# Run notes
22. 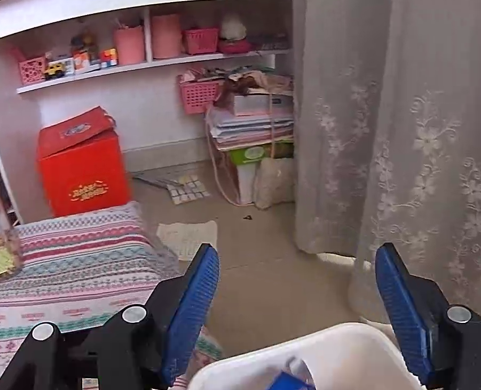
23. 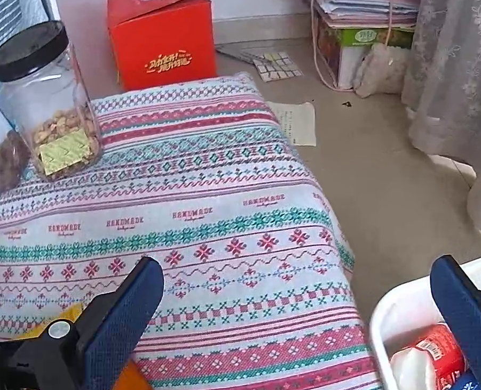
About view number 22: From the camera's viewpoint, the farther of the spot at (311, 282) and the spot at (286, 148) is the spot at (286, 148).
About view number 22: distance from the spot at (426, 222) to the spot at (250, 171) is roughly 62.8 cm
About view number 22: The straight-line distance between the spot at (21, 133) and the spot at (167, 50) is 57.4 cm.
